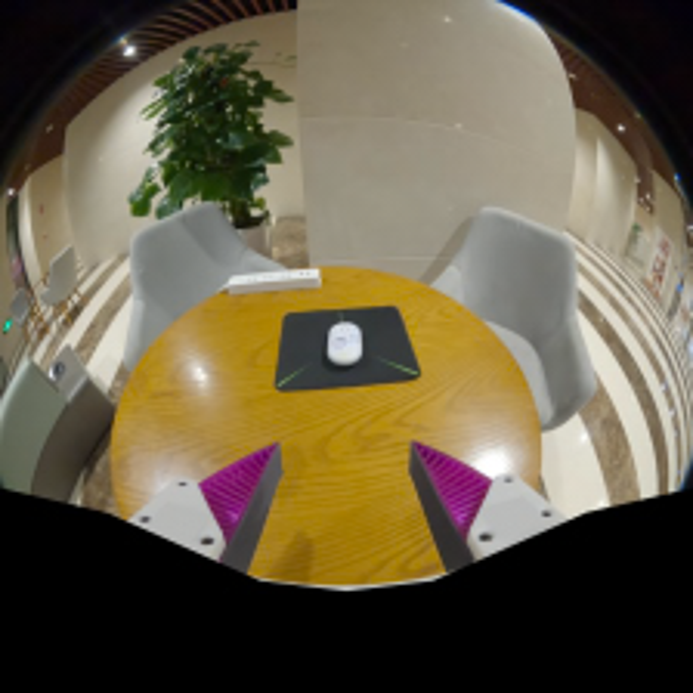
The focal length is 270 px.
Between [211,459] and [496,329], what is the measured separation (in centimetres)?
109.3

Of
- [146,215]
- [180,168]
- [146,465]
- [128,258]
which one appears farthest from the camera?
[128,258]

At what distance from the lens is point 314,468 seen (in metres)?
0.345

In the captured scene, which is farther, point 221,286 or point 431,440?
point 221,286

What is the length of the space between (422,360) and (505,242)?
0.788 meters

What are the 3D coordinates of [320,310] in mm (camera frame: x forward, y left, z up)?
(582, 58, 75)

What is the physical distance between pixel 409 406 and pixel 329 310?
0.277 meters

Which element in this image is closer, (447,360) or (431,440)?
(431,440)

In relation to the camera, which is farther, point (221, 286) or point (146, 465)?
point (221, 286)

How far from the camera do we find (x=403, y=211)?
0.992 m

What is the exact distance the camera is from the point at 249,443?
14.54 inches

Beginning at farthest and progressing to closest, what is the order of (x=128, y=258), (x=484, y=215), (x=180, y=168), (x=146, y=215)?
(x=128, y=258) → (x=146, y=215) → (x=180, y=168) → (x=484, y=215)

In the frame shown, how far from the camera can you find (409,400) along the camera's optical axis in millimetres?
421

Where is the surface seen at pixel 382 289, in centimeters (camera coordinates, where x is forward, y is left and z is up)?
(64.0, -8.5, 13.6)

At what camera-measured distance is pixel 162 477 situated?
0.312 metres

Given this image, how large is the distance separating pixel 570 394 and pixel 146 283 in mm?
1697

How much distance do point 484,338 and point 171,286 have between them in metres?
1.209

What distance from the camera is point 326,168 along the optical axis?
83.6cm

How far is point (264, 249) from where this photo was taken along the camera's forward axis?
1.838 m

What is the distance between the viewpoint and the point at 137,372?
462 mm

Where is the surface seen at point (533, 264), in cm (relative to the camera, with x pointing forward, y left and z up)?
(86.4, -75.4, 32.7)

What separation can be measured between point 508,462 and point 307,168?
1.035m

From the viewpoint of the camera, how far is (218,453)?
1.161 ft
